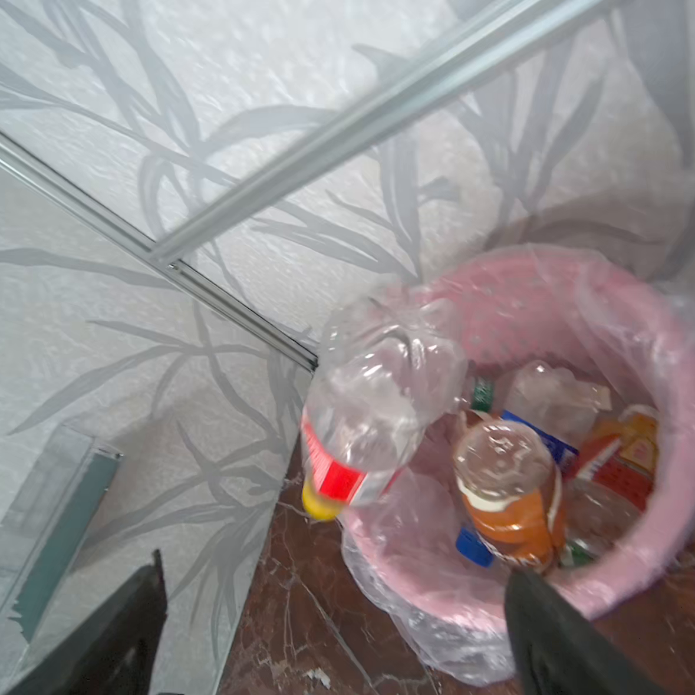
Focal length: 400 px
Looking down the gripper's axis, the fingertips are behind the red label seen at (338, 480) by 0.164m.
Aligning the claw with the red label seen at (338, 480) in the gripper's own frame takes 0.009m to the right and 0.122m down.
